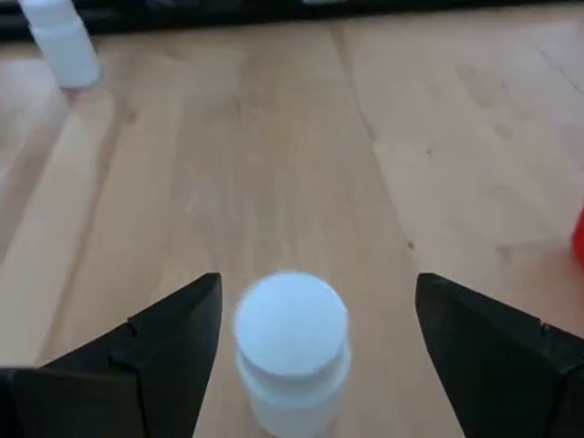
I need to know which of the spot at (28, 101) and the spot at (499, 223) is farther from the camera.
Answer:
The spot at (28, 101).
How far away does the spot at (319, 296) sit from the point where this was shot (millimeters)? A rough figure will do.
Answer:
127 mm.
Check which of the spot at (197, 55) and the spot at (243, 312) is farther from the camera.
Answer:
The spot at (197, 55).
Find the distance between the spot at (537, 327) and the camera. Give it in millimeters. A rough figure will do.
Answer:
73 mm.
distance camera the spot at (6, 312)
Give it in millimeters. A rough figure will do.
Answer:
200 mm.
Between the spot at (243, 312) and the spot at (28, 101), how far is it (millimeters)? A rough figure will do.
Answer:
325 mm.
